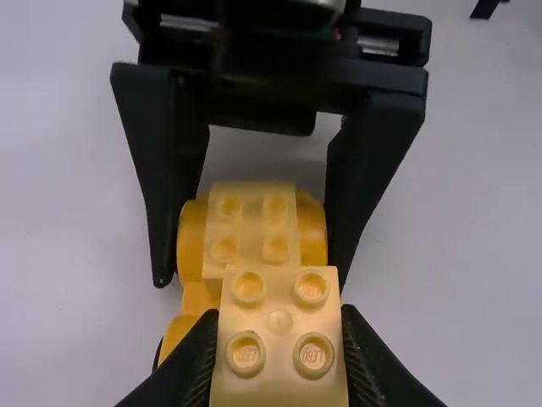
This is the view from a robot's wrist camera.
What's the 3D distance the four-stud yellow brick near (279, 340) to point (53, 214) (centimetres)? 13.8 cm
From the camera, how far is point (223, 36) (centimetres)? 9.9 cm
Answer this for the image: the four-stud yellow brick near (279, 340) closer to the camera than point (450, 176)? yes
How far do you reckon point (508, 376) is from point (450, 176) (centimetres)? 9.9 cm
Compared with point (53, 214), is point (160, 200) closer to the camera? yes
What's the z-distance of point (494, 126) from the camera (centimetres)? 20.6 cm
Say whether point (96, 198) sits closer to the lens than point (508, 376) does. no
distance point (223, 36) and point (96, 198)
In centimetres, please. 11.0 cm
